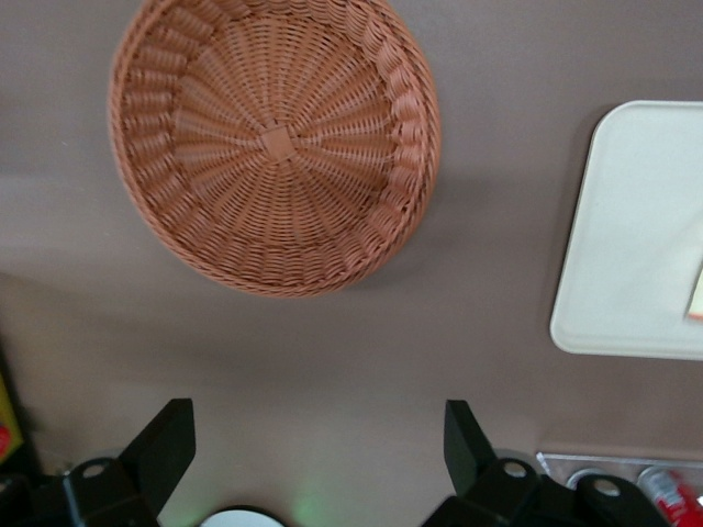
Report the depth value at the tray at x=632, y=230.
The distance from the camera to the tray at x=632, y=230 is 43.3 centimetres.

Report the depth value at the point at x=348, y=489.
The distance from the camera to the point at x=348, y=489 is 60.1 centimetres.

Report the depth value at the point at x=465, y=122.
The distance from the camera to the point at x=465, y=122 is 40.7 centimetres.

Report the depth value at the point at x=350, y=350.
The distance from the camera to the point at x=350, y=350 is 51.3 centimetres.

